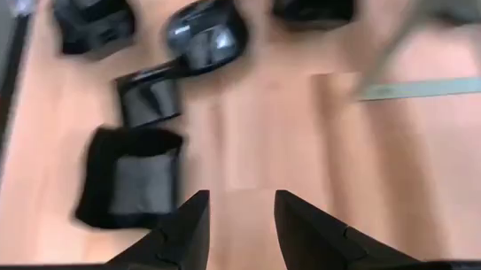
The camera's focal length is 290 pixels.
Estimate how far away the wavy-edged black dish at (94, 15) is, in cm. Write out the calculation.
Actual span ≈ 8.2 cm
Opposite edges: (58, 25), (135, 25)
Apparent span = 135 - 58 = 77 px
Distance from the camera = focal length · actual span / apparent span = 290 · 8.2 / 77 = 30.9 cm
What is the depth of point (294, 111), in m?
0.28
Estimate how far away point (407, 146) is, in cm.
25.9
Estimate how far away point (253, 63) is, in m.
0.30
